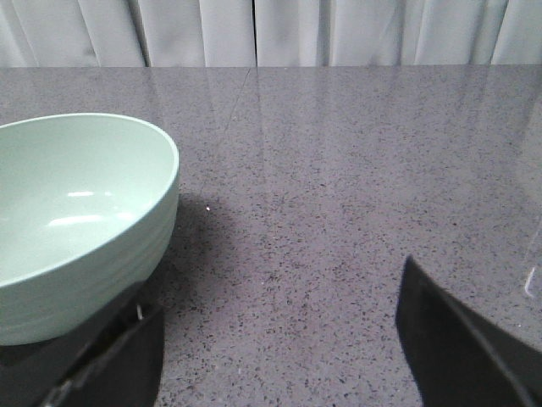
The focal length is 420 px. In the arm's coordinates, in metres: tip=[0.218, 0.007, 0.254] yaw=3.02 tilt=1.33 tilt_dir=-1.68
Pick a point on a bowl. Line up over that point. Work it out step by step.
Bowl: at (75, 212)
Where the gripper would land: below the image
Gap right in the image ~ -0.180 m
Gap up in the image ~ 0.217 m
Image right, in the arm's axes = (cos(yaw), sin(yaw)) = (cos(3.02), sin(3.02)) = (-0.993, 0.121)
Image up, in the arm's axes = (-sin(yaw), cos(yaw)) = (-0.121, -0.993)
Move = gap right * image right + gap up * image up = -0.180 * (-0.993, 0.121) + 0.217 * (-0.121, -0.993) = (0.152, -0.237) m
Target = tip + move = (0.218, 0.007) + (0.152, -0.237) = (0.370, -0.230) m
Length of the move = sqrt(0.152**2 + (-0.237)**2) = 0.282 m
Already lined up (within 0.02 m)? 0.282 >= 0.02, so no
